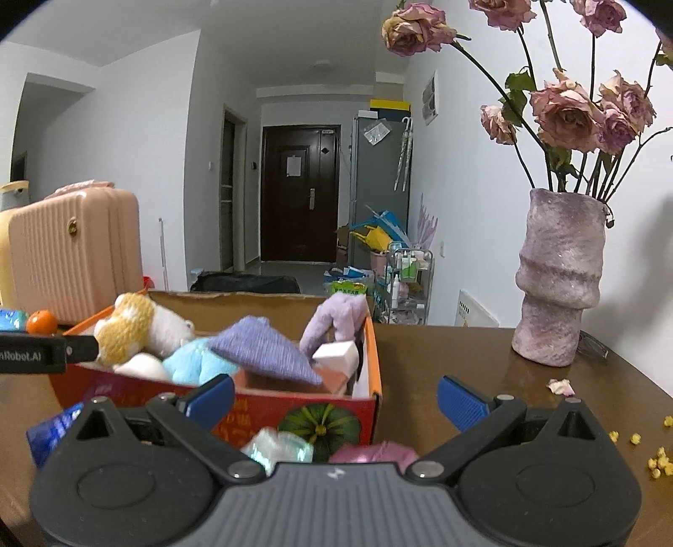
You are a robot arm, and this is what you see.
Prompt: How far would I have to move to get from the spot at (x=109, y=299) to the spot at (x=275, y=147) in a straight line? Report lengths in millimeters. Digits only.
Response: 4550

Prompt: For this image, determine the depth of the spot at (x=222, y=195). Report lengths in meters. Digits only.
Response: 3.431

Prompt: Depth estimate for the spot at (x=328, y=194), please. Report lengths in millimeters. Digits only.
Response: 4481

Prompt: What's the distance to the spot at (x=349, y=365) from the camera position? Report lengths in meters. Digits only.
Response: 0.288

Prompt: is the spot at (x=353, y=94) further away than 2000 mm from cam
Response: yep

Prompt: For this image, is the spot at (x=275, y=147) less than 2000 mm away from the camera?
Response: nope

